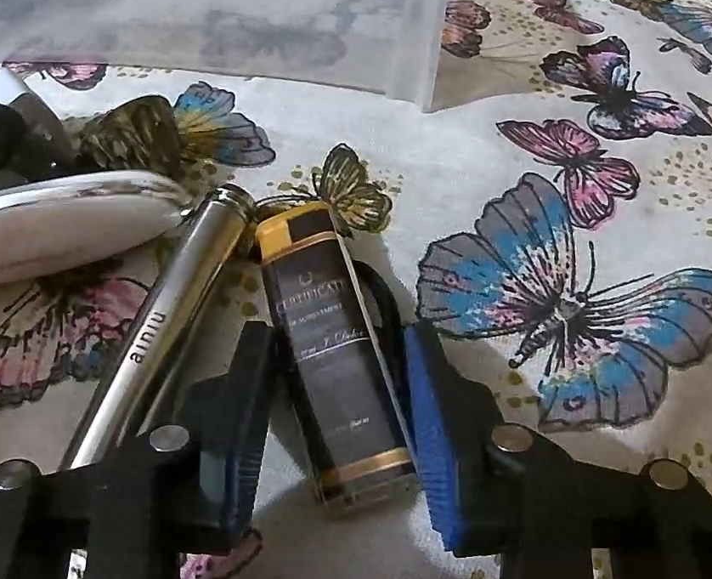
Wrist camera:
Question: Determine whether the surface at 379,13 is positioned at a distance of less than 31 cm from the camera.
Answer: yes

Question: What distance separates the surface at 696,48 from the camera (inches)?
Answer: 9.1 in

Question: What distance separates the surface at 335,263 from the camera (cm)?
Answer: 12.7 cm

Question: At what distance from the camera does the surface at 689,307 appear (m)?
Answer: 0.122 m

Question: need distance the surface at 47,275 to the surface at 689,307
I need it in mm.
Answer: 185 mm

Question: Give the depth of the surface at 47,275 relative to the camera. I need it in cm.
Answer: 14.0 cm

